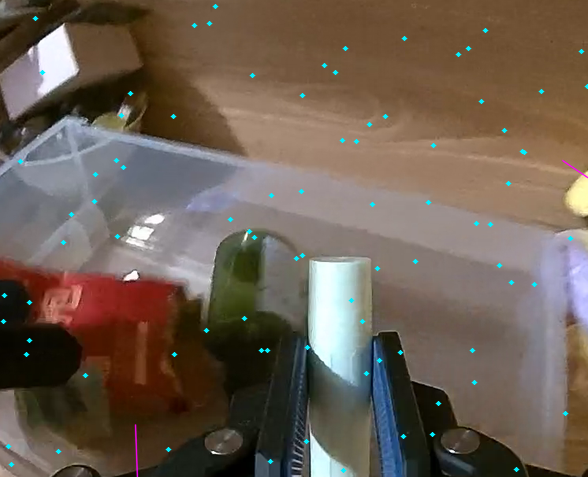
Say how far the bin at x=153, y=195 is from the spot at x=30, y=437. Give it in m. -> 0.138
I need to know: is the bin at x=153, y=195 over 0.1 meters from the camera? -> yes
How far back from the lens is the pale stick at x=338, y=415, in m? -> 0.113
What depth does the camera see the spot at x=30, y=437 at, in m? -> 0.184
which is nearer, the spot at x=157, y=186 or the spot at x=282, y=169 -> spot at x=282, y=169
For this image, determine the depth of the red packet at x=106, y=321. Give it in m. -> 0.190
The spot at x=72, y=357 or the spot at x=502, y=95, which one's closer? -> spot at x=72, y=357
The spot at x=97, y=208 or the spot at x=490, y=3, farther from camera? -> spot at x=97, y=208
